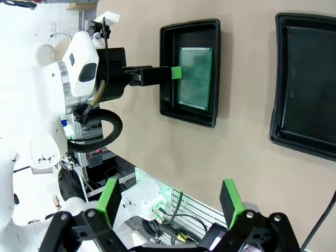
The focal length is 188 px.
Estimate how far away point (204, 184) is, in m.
0.41
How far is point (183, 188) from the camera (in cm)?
46.2
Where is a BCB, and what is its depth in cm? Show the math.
Position in the image: (195, 77)
Opposite edges: (193, 107), (196, 47)
Span in the image = √((196 − 193)² + (107 − 47)²) = 60 px
Actual span ≈ 12.1 cm
Depth = focal length × actual span ÷ span in the image = 188 × 12.1 ÷ 60 = 37.9 cm
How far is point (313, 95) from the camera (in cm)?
20.9
